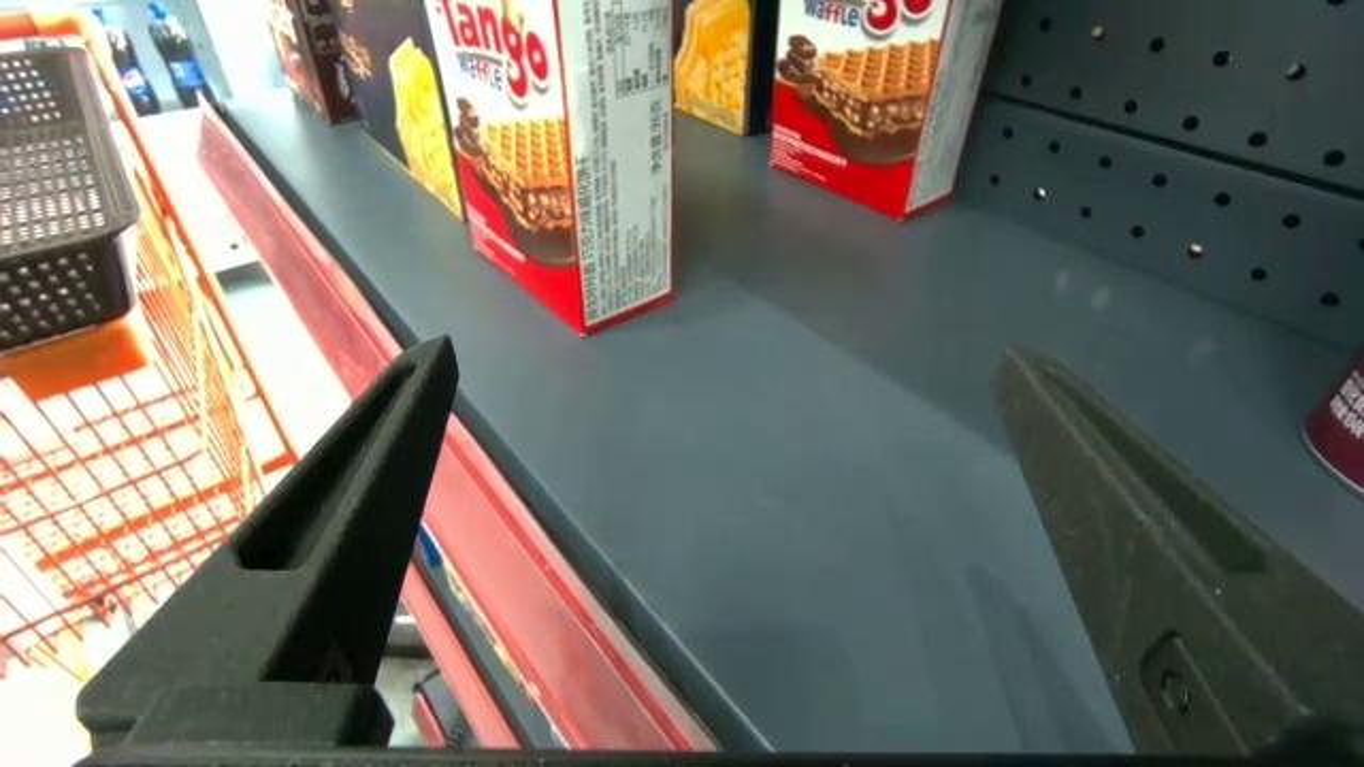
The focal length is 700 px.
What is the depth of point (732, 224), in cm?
35.2
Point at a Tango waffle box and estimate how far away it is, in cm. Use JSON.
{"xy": [879, 56], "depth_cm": 32.5}
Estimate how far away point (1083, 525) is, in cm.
9.6
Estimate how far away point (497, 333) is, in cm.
28.1
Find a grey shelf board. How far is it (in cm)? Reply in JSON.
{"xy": [751, 448], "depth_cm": 23.3}
